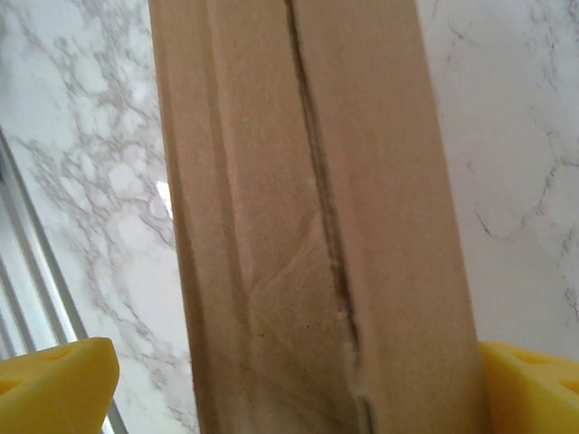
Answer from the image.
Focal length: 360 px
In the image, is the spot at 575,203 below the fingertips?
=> no
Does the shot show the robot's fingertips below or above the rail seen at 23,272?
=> below
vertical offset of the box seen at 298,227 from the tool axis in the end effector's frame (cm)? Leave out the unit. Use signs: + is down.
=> -3.8
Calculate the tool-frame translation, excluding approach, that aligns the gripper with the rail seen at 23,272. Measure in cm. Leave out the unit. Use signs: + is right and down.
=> -22.1, 8.8
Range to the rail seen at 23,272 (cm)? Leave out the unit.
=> 28.9
